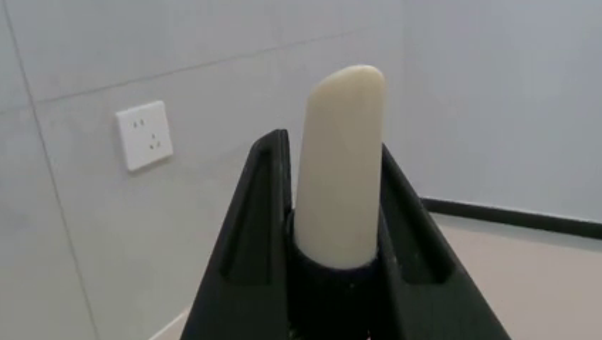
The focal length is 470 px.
depth of the spot at (124, 199)
Report lengths in metres. About 0.571 m.
Figure out whether the spot at (43, 100) or the spot at (148, 234) is nearer the camera. The spot at (43, 100).
Now determine: the spot at (524, 305) or the spot at (296, 66), which is farther from the camera? The spot at (296, 66).
